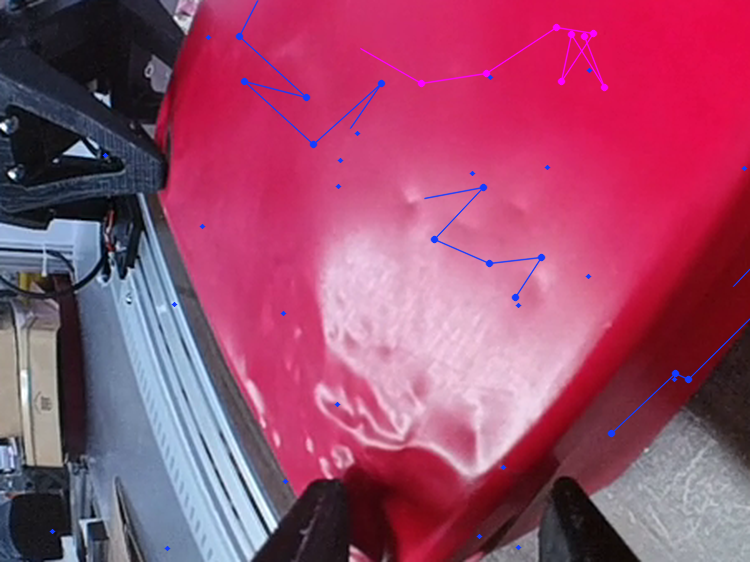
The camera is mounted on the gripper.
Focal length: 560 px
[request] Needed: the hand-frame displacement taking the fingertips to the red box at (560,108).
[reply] Right: 1.4 centimetres, up: 7.0 centimetres, forward: 0.6 centimetres.
